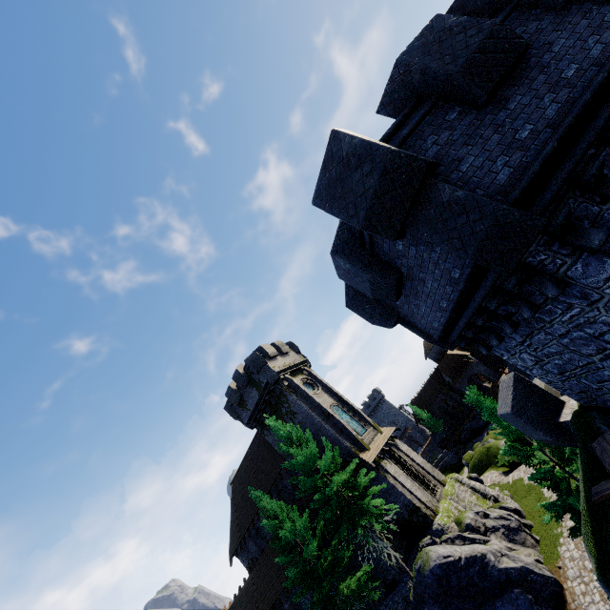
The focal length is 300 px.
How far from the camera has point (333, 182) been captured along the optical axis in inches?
219

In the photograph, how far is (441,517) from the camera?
22203 millimetres

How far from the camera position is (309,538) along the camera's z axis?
65.5 ft

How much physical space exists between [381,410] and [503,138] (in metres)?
82.6

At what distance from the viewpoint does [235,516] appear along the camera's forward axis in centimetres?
3450

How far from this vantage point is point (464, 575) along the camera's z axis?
16.8 meters

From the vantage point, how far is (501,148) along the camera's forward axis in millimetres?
4922

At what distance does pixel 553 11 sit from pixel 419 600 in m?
25.1

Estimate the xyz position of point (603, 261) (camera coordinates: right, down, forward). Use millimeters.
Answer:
(4259, -618, 4348)

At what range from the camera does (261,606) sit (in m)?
27.6

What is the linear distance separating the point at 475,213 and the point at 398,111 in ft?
10.9

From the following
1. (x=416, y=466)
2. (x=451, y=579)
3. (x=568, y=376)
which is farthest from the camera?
(x=416, y=466)

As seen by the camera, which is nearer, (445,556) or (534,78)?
(534,78)

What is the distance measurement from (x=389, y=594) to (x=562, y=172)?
27602 mm

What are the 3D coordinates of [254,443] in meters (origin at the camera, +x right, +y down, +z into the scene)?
(-5.70, 15.79, 34.72)

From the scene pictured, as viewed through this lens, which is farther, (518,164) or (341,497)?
(341,497)

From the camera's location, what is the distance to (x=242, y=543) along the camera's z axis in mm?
33000

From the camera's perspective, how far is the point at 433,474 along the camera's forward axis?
86.6ft

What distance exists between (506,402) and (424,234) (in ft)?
25.7

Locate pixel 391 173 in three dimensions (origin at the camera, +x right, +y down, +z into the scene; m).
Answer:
(1.40, -2.12, 4.95)

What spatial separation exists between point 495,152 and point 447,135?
840 mm

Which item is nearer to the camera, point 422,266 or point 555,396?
point 422,266

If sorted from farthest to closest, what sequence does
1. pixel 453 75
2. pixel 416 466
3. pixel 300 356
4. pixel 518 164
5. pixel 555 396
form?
pixel 300 356 → pixel 416 466 → pixel 555 396 → pixel 453 75 → pixel 518 164
